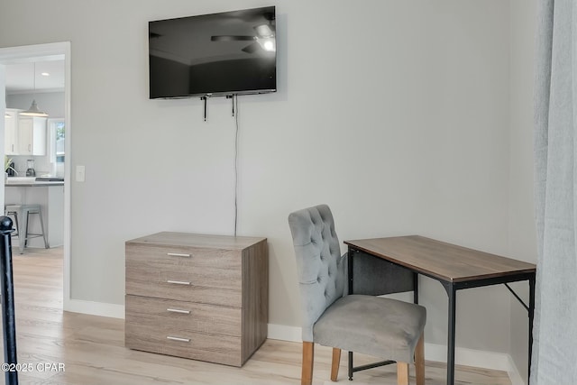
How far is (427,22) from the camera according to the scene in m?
2.46

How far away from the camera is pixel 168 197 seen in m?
3.00

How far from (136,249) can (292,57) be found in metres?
1.59

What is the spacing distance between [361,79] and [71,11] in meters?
2.34

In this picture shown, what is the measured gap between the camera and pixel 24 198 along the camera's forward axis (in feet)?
19.0

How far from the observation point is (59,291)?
374 centimetres

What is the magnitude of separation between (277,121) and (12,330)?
199cm

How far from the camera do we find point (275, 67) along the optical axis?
2629mm

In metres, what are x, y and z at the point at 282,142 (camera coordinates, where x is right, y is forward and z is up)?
(-0.04, 2.75, 0.33)

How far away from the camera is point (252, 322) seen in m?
2.53

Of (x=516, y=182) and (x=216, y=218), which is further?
(x=216, y=218)

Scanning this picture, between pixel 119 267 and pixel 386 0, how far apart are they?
2.64 metres

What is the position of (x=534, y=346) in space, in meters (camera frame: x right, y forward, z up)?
(0.76, 1.27, -0.47)

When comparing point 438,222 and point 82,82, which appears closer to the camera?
point 438,222

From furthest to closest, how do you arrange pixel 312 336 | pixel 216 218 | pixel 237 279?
pixel 216 218 > pixel 237 279 > pixel 312 336

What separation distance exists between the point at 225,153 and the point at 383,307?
4.95ft

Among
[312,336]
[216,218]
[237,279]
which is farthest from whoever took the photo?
[216,218]

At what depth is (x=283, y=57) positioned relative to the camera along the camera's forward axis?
2.73 m

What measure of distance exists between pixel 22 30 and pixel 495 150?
3647 millimetres

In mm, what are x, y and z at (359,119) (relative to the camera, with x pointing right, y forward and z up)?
(447, 2602, 462)

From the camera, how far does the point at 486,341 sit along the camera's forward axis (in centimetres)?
240

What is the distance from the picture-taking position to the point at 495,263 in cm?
179
